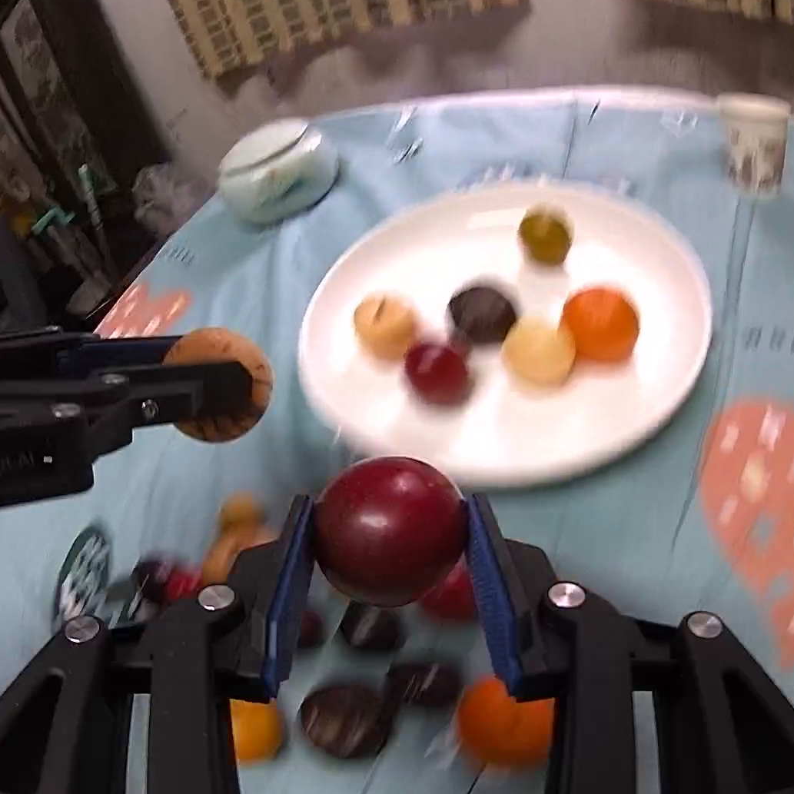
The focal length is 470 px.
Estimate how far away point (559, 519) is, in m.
0.206
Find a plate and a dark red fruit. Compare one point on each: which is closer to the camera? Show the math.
Plate: pixel (654, 416), depth ≈ 18.7 cm
Dark red fruit: pixel (390, 528), depth ≈ 10.3 cm
Comparison: 10.3 < 18.7
Closer: dark red fruit
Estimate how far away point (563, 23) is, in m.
0.725
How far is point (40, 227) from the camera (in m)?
1.284
